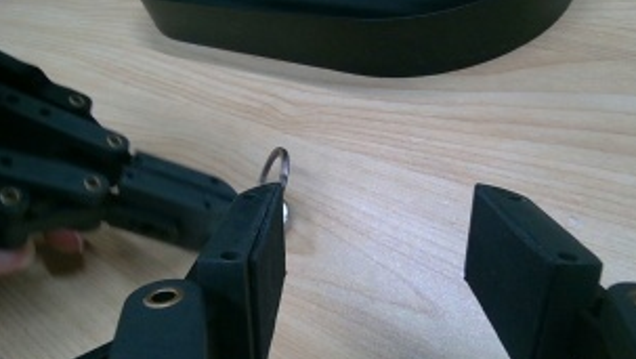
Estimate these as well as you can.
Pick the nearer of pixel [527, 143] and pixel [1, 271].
pixel [1, 271]
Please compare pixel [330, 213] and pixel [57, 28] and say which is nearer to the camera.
pixel [330, 213]
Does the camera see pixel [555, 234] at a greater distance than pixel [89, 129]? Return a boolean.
false
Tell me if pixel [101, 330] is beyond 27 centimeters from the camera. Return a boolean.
false
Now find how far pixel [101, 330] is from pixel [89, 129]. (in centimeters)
7.2
